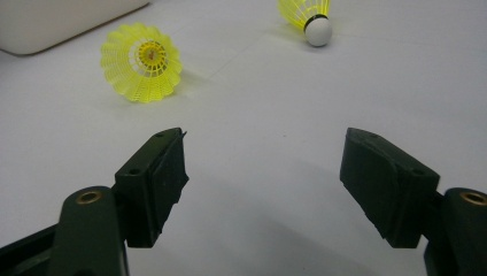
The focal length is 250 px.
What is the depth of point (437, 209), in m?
0.066
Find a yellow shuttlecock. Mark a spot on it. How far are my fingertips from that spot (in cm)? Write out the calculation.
Where the fingertips would meet: at (262, 152), depth ~ 11.2 cm
Yellow shuttlecock: at (140, 64), depth ~ 24.3 cm
Ahead = object depth - fingertip depth = 24.3 - 11.2 = 13.1 cm
Right of the fingertips ~ -10.9 cm
Down from the fingertips ~ -7.7 cm
Straight-line distance = sqrt(ahead**2 + right**2 + down**2) = sqrt(13.1**2 + (-10.9)**2 + (-7.7)**2) = 18.7 cm
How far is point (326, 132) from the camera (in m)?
0.171
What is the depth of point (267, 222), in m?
0.130
